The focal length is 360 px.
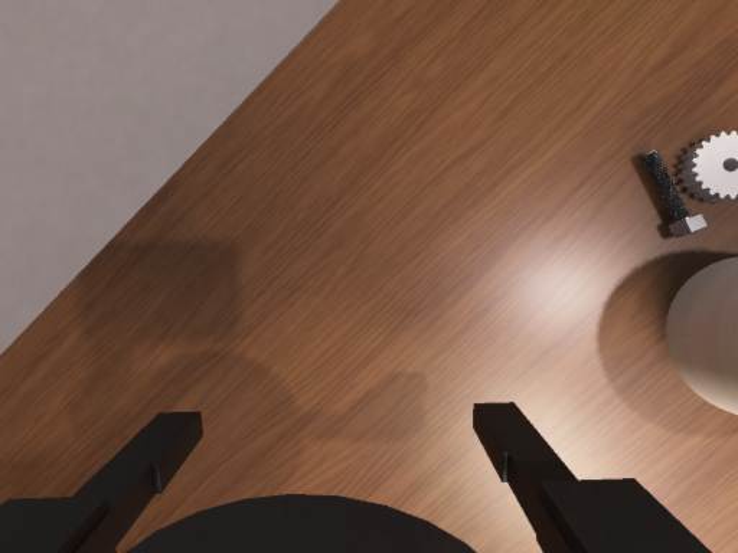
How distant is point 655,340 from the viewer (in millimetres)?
179

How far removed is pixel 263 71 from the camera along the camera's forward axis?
119.1cm

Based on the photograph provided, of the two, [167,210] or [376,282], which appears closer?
[376,282]

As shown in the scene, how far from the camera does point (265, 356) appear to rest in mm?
208

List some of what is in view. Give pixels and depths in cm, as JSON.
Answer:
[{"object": "gear", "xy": [712, 169], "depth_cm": 17.0}, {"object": "bolt", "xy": [672, 198], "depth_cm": 17.3}]

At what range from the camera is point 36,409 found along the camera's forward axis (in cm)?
22.8

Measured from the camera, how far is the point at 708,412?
0.175 metres

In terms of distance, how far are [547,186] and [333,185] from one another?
0.380 ft

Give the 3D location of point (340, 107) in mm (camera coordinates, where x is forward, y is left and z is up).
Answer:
(207, 16, 98)

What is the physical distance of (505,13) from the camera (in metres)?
0.196

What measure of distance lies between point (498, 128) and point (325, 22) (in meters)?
0.120

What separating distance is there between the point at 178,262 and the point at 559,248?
0.219 metres

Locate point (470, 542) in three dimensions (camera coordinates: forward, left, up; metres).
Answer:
(0.188, -0.053, -0.140)

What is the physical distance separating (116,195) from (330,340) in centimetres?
139.6

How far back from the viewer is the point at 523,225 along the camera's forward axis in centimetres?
19.0

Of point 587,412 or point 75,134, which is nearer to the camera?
point 587,412

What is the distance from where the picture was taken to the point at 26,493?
227mm

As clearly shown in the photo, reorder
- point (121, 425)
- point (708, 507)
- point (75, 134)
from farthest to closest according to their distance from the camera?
point (75, 134) → point (121, 425) → point (708, 507)
